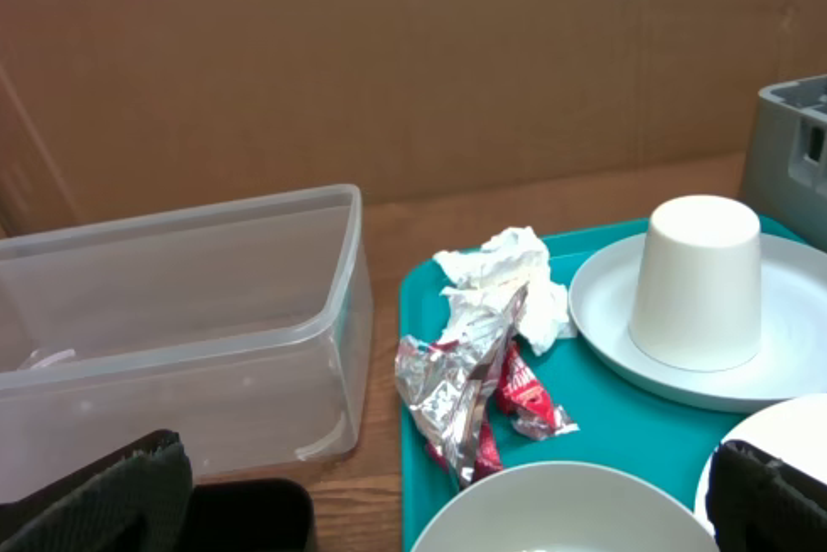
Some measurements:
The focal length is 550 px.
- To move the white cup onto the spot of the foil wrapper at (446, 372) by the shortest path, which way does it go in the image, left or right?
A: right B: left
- B
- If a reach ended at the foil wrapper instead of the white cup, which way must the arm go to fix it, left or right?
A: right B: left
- A
